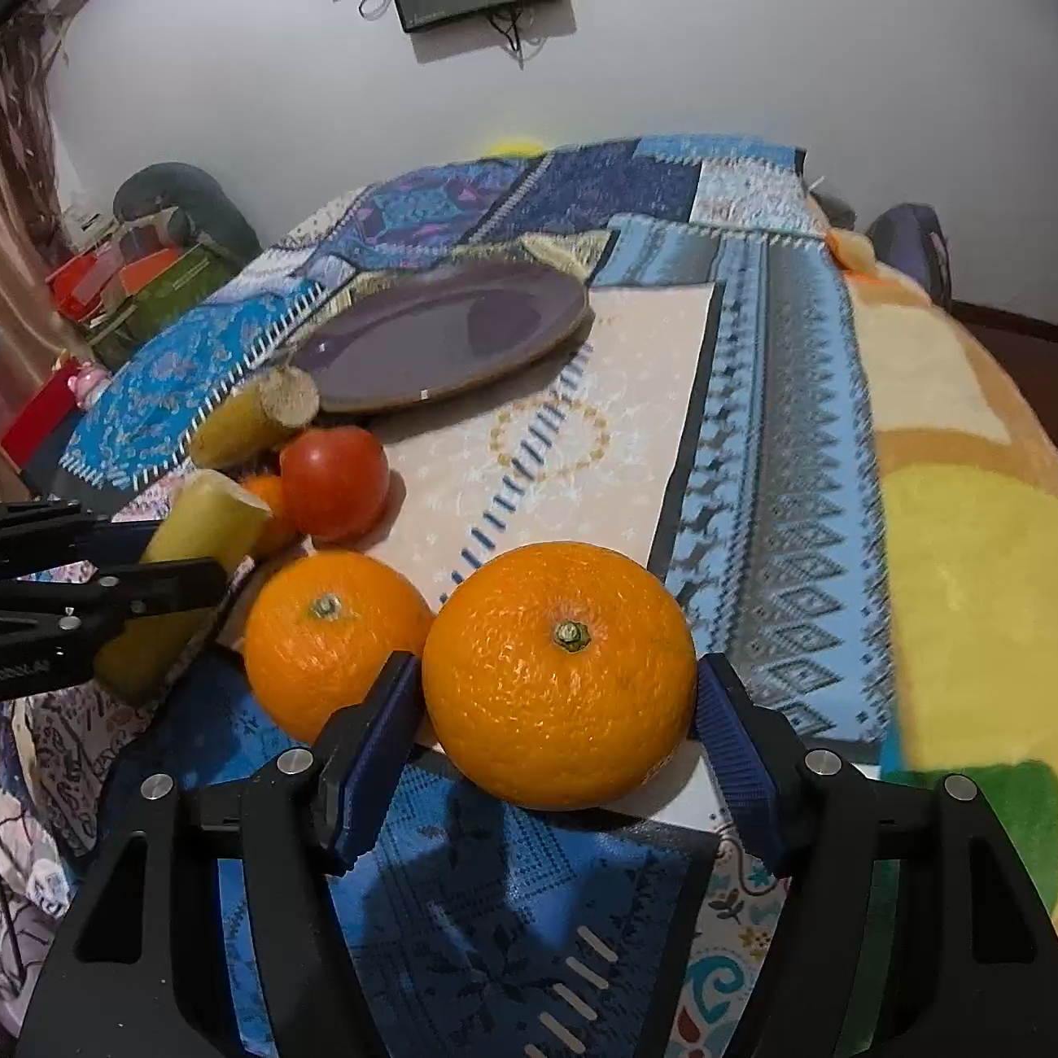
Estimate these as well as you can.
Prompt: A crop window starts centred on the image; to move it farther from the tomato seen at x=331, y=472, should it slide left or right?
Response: right

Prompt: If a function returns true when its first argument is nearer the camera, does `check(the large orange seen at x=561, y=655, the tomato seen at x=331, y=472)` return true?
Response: yes

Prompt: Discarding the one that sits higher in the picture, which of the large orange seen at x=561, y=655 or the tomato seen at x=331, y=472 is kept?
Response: the large orange

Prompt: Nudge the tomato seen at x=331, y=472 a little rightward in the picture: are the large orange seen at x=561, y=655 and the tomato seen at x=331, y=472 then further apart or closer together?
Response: closer together

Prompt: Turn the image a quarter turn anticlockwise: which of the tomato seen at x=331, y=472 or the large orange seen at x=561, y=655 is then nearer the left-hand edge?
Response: the tomato

